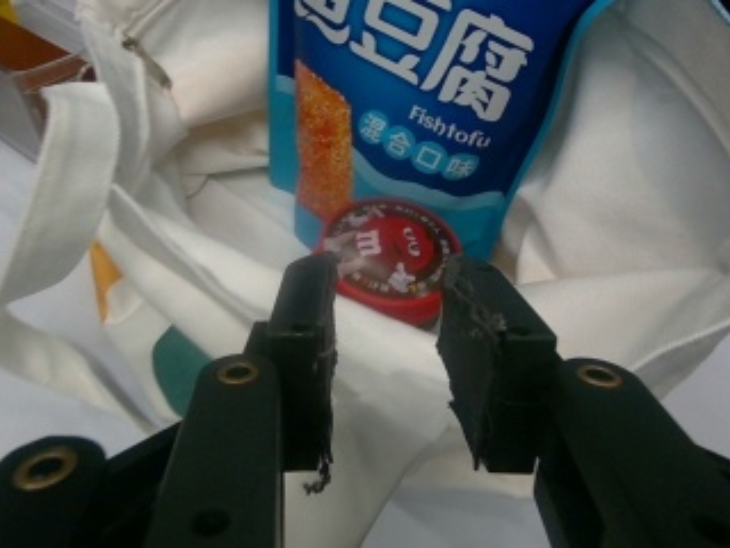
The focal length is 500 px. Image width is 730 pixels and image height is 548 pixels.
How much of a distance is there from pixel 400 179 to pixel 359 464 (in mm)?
131

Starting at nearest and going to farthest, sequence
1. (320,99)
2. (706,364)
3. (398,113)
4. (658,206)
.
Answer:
(658,206), (398,113), (320,99), (706,364)

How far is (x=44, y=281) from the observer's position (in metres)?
0.17

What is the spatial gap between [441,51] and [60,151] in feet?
0.48

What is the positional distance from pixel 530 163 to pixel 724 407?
18.7 centimetres

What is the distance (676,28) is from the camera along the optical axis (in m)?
0.16

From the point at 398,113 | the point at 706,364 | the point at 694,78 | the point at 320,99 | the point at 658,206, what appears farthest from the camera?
the point at 706,364

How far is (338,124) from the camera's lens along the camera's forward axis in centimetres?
24.6

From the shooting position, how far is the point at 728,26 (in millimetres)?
142

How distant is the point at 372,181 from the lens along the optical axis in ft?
0.81

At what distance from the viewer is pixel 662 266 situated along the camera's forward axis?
185 mm

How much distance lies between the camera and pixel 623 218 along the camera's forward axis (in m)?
0.19

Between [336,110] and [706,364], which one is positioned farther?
[706,364]

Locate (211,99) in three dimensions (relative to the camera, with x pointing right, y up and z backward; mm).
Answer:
(-92, 104, -290)

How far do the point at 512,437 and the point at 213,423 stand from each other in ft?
0.15

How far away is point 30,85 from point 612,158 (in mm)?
315

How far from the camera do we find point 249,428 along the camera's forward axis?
60 mm

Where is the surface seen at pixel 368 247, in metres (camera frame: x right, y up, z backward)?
(0.001, 0.011, -0.216)

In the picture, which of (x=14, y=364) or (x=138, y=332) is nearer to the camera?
(x=14, y=364)

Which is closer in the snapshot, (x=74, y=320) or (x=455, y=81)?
(x=455, y=81)

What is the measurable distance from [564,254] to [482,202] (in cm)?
5.2

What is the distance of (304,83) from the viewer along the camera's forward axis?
255 millimetres

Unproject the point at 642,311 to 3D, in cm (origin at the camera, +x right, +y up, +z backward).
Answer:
(9.4, -1.3, -17.3)
